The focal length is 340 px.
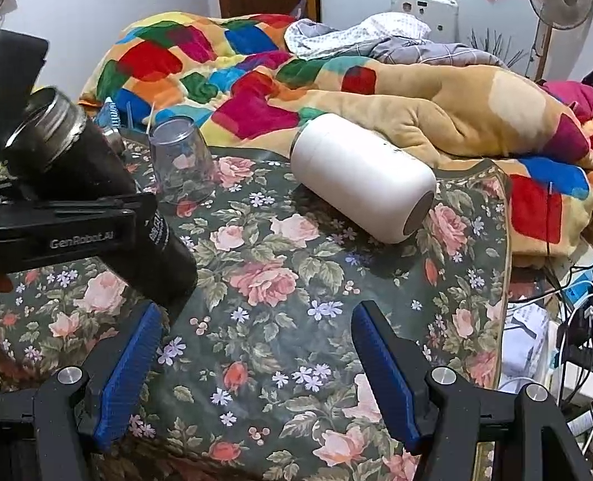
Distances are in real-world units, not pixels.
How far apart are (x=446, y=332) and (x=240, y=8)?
9.830ft

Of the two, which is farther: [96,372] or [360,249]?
[360,249]

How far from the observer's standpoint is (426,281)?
0.311 metres

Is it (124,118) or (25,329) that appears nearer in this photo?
(25,329)

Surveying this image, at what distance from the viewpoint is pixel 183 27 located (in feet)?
2.786

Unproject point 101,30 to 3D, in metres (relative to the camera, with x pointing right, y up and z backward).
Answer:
(-1.034, 1.153, -1.402)

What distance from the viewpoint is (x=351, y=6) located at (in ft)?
5.729

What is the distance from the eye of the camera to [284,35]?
3.161 ft

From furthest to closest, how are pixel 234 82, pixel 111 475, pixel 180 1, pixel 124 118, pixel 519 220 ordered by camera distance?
1. pixel 180 1
2. pixel 234 82
3. pixel 124 118
4. pixel 519 220
5. pixel 111 475

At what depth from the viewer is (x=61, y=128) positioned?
0.134 meters

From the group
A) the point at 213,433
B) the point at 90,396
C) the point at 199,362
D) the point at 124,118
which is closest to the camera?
the point at 90,396

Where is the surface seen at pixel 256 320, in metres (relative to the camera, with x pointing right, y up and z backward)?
(-0.033, -0.069, -0.290)

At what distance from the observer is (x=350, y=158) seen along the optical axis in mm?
306

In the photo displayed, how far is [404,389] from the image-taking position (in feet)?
0.249

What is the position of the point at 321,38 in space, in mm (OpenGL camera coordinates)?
(94, 610, -921)

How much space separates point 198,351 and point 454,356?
9.54 inches

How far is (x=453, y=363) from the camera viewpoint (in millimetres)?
298

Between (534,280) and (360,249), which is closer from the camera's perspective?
(360,249)

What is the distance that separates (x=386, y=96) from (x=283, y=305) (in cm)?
53.1

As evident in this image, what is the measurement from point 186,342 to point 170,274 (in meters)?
0.060

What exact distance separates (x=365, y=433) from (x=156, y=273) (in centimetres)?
20.5

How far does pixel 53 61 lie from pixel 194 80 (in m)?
1.043

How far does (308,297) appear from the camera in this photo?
0.993ft
